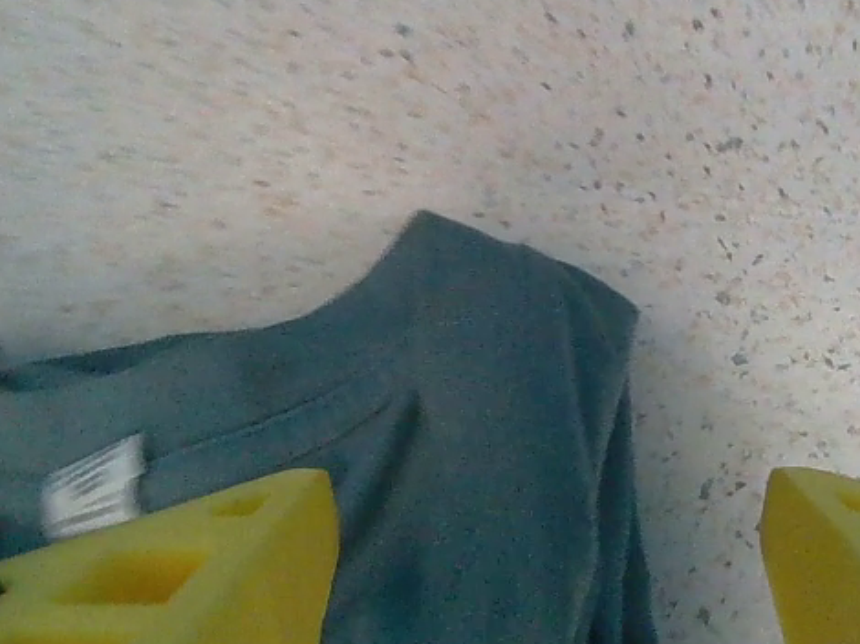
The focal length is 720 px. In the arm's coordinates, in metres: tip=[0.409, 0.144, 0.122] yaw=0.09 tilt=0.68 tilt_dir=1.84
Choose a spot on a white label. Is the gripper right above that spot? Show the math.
White label: at (88, 496)
Where the gripper would land: (587, 461)
Error right in the picture ≈ -0.110 m
Error up in the picture ≈ -0.008 m
Picture right, in the arm's axes = (cos(yaw), sin(yaw)) = (cos(0.09), sin(0.09)) = (0.996, 0.090)
Picture up, in the arm's axes = (-sin(yaw), cos(yaw)) = (-0.090, 0.996)
Move = error right × picture right + error up × picture up = -0.110 × (0.996, 0.090) + (-0.008) × (-0.090, 0.996) = (-0.109, -0.018) m
Target = tip + move = (0.409, 0.144) + (-0.109, -0.018) = (0.300, 0.126) m
Length of the move = √((-0.109)² + (-0.018)²) = 0.110 m
Lined up (within 0.02 m)? 0.110 ≥ 0.02, so no
